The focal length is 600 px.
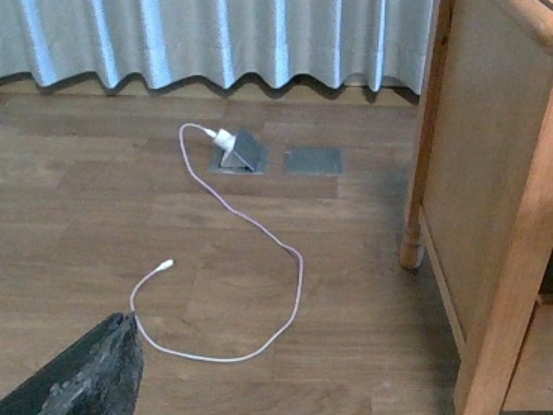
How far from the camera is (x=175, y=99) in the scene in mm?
1589

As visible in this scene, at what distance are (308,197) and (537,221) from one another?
0.732 meters

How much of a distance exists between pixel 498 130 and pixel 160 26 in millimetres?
1164

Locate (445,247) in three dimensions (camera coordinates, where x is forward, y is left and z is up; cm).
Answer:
(73.4, -21.1, -4.9)

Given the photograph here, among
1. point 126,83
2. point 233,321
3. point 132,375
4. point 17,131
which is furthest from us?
point 126,83

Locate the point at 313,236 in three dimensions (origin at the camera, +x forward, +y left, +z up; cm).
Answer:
(105.7, -6.6, -5.2)

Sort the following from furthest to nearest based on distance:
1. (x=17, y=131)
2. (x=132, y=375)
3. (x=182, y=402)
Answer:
(x=17, y=131)
(x=182, y=402)
(x=132, y=375)

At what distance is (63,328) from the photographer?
87.7cm

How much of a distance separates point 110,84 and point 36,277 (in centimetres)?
73.4

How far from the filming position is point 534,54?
42.2 cm

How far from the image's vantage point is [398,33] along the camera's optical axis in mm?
1535

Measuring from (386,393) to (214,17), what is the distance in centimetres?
106.9

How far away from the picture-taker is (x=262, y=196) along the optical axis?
117.8 cm

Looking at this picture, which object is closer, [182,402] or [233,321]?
[182,402]

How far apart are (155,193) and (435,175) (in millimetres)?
591

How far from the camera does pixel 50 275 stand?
3.211ft

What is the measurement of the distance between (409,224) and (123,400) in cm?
86.4

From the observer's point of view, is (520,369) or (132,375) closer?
(132,375)

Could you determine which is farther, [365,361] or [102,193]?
[102,193]

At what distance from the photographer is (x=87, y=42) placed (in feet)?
5.044

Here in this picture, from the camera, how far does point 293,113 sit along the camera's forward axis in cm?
151.4

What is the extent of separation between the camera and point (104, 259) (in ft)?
3.314

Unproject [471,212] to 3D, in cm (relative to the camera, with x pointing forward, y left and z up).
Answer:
(60.4, -20.0, -0.5)
